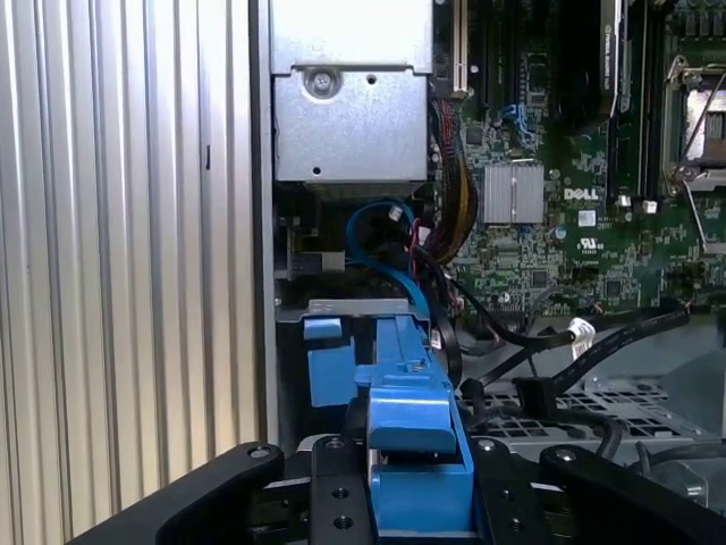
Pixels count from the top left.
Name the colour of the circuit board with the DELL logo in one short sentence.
The circuit board is green.

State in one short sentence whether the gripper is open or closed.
The gripper is closed around an object.

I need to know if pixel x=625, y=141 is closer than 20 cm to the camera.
No

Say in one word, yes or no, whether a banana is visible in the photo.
No

